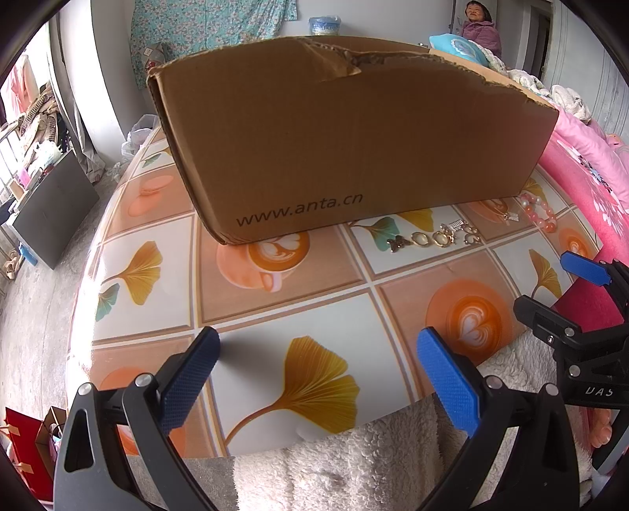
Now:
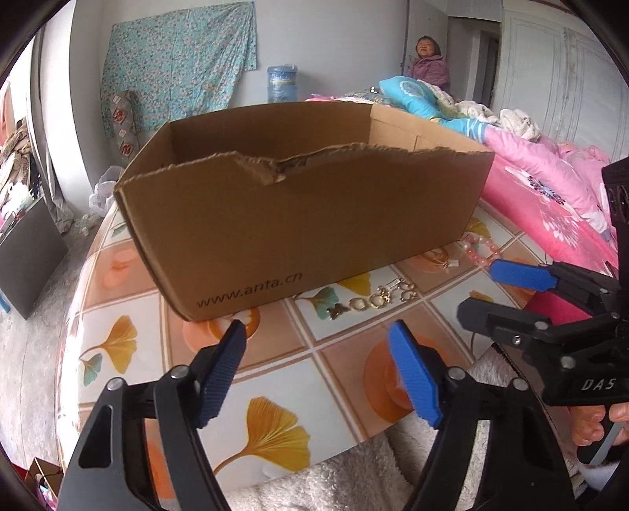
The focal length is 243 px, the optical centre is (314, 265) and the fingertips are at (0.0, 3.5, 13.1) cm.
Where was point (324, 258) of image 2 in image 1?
[388, 180]
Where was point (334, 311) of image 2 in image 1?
[395, 243]
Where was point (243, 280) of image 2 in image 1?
[295, 196]
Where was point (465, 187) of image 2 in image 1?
[531, 138]
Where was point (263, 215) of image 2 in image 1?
[330, 114]
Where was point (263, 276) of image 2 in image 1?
[319, 194]
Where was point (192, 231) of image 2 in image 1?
[241, 125]
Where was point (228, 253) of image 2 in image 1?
[282, 157]
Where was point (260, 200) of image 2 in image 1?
[327, 96]
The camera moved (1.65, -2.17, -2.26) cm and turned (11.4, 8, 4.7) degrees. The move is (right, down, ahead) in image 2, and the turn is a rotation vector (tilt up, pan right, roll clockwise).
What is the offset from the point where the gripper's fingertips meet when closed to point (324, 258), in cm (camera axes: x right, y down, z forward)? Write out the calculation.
Same point in image 1: (388, 180)
Lens distortion: too large to triangulate
Depth by eye ≈ 17.9 cm
Right of the camera = (x - centre x) * depth / focal length = (324 - 314) * 17.9 / 243 = 0.7 cm
Down from the camera = (y - centre y) * depth / focal length = (258 - 265) * 17.9 / 243 = -0.5 cm
From the fingertips = (right, down, depth) - fingertips = (0.7, -0.5, 17.9) - (0.0, 3.5, 13.1) = (0.7, -4.0, 4.8) cm
Between the fingers? no
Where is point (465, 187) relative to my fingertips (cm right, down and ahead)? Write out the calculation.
Same point in image 1: (531, 138)
Lens distortion: too large to triangulate
Depth by eye ≈ 19.4 cm
Right of the camera ≈ 14.5 cm
Down from the camera ≈ -7.5 cm
From the fingertips = (right, down, depth) - fingertips = (14.5, -7.5, 19.4) - (0.0, 3.5, 13.1) = (14.5, -11.0, 6.3) cm
Between the fingers? no
